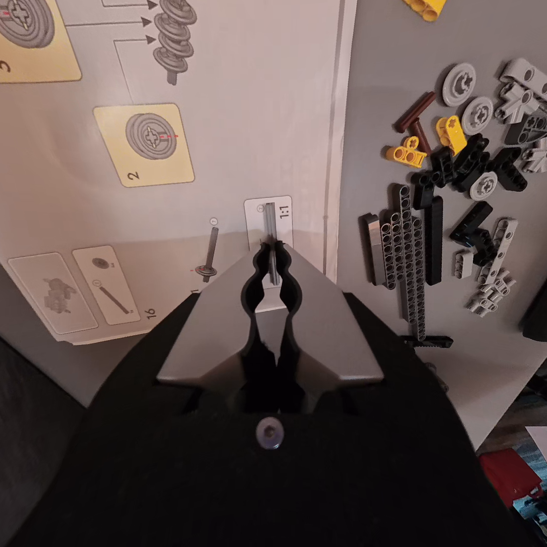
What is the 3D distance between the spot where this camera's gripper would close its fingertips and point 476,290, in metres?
0.189

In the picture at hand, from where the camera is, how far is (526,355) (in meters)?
0.262

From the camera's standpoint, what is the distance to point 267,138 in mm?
119

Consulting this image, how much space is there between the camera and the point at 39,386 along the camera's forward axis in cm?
15.8

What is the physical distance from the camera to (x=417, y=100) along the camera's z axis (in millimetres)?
129

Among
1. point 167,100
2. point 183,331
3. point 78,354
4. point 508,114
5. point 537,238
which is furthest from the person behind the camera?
point 537,238

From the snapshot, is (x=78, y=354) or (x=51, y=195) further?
(x=78, y=354)

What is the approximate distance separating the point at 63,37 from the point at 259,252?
0.117m

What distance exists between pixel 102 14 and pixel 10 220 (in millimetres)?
105

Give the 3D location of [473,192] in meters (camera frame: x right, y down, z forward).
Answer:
(0.135, -0.055, 0.155)

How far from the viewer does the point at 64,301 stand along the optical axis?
14.3cm

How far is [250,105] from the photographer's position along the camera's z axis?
11.1 cm

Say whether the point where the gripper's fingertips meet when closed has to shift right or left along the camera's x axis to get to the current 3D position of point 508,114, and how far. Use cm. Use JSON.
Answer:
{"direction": "right", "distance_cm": 13.8}

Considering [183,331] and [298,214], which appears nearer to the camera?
[183,331]

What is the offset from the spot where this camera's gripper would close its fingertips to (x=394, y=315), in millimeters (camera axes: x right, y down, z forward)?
(106, 51, 48)

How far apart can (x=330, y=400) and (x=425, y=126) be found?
0.530 ft

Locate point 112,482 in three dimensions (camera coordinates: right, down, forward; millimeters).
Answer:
(-30, 39, 43)

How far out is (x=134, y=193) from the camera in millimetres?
123

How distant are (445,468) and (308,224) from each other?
0.404ft

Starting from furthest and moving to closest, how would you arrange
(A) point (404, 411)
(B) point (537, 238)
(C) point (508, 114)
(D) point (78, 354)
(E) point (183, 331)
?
(B) point (537, 238) > (D) point (78, 354) > (C) point (508, 114) > (E) point (183, 331) > (A) point (404, 411)

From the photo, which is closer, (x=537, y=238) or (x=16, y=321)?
(x=16, y=321)

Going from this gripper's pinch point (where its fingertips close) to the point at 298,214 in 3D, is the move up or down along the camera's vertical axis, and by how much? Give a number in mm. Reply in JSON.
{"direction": "up", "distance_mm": 22}

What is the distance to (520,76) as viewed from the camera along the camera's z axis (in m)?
0.125

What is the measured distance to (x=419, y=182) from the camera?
0.142m

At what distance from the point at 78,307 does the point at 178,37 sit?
15.5 centimetres

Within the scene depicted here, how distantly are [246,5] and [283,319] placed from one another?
171 millimetres

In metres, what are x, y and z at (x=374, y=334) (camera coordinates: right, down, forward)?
(0.035, 0.021, 0.078)
